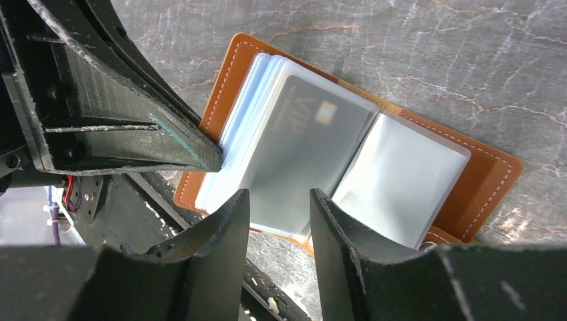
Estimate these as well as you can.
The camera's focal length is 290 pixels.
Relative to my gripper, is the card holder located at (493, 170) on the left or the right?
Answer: Right, judging by the image.
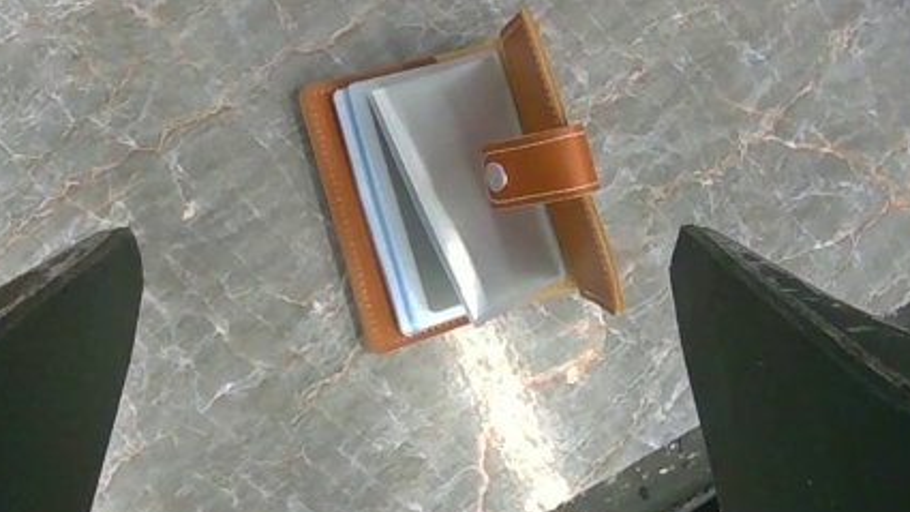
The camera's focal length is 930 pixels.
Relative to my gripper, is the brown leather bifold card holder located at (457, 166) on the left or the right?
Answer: Right, judging by the image.
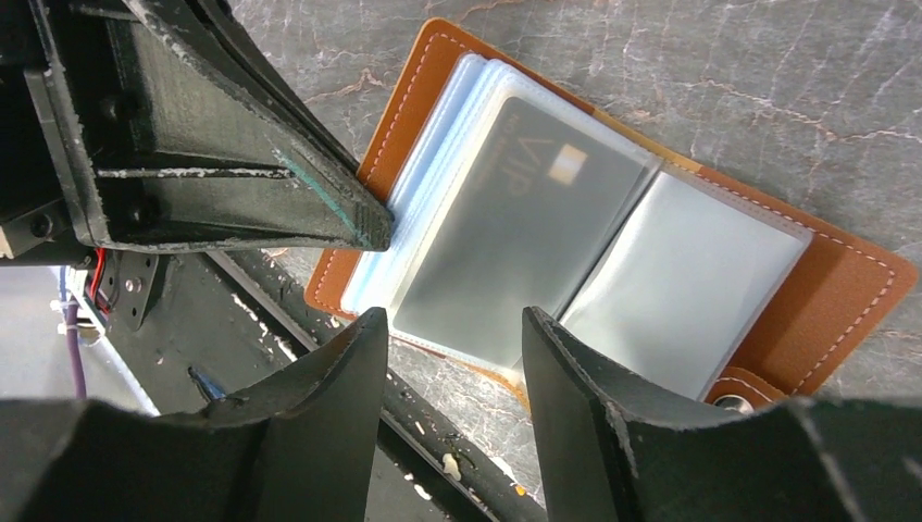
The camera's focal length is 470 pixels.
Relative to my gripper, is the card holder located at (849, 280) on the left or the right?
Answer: Right, judging by the image.
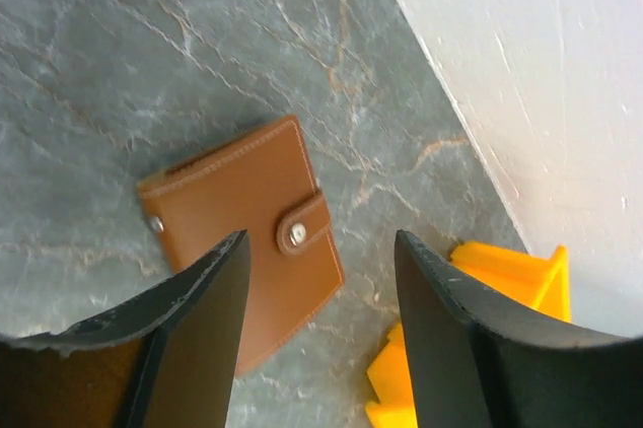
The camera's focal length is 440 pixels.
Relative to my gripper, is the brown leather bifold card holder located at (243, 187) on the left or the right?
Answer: Left, judging by the image.
